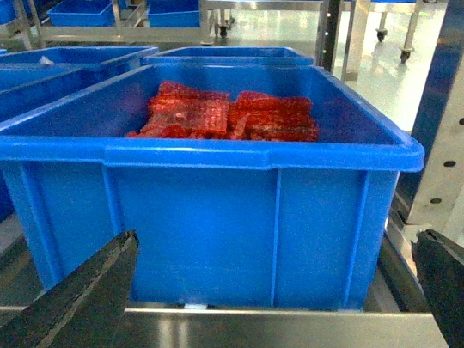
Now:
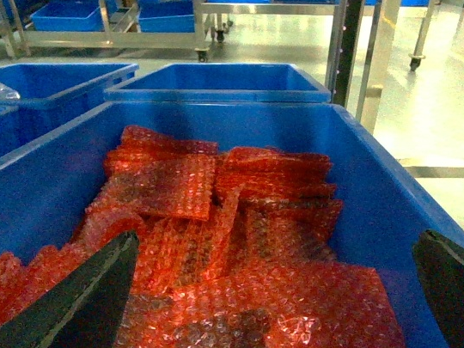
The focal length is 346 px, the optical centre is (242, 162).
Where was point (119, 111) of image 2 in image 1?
[156, 71]
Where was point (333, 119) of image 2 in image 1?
[315, 75]
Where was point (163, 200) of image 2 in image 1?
[194, 123]
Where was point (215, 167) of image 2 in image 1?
[228, 107]
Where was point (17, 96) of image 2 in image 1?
hidden
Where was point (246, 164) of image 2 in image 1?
[250, 102]
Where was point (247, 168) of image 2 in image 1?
[251, 106]
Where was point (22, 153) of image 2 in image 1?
[108, 81]
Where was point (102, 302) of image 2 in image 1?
on the gripper
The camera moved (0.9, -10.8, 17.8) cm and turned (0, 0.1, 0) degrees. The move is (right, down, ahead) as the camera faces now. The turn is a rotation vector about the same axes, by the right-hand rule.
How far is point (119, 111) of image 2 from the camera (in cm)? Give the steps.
Match in image 1: (156, 71)
Lens distortion: small
With the camera's turn undone = (156, 71) rotated by (0, -0.1, 0) degrees = (155, 71)
Disparity in y = 71 - 111 = -40 px
Pixels from centre = 71 - 162 = -91 px
Depth = (focal length · move down - pixels from centre · move ahead) / disparity = (346 · (-10.8) - (-91) · 17.8) / (-40) = (-3736.8 - (-1619.8)) / (-40) = -2117 / (-40) = 52.9 cm
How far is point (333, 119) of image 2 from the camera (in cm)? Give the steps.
Match in image 1: (315, 75)
Lens distortion: small
With the camera's turn undone = (315, 75) rotated by (0, -0.1, 0) degrees = (314, 75)
Disparity in y = 75 - 119 = -44 px
Pixels from centre = 75 - 162 = -87 px
Depth = (focal length · move down - pixels from centre · move ahead) / disparity = (346 · (-10.8) - (-87) · 17.8) / (-44) = (-3736.8 - (-1548.6)) / (-44) = -2188.2 / (-44) = 49.7 cm
